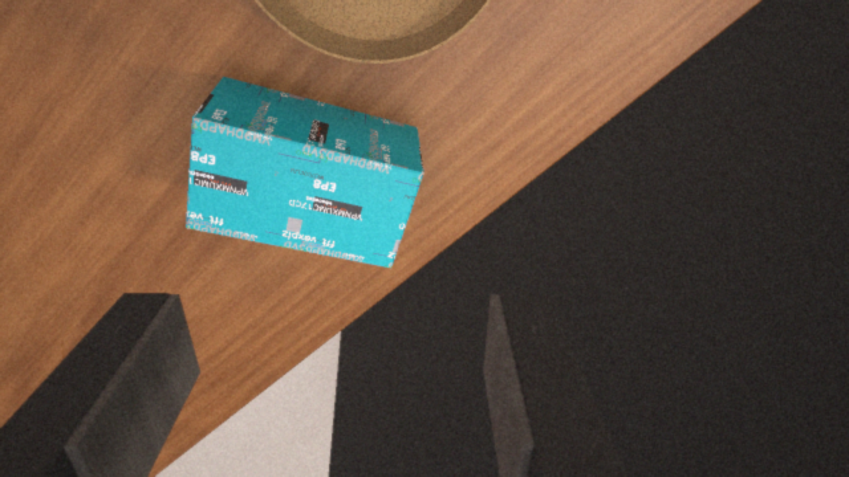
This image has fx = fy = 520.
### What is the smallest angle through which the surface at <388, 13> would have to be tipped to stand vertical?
90 degrees

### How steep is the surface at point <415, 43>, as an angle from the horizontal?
77 degrees

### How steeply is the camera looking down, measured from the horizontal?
54 degrees

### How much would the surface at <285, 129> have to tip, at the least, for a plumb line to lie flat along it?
0 degrees

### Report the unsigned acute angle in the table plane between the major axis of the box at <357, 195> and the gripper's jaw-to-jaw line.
17 degrees

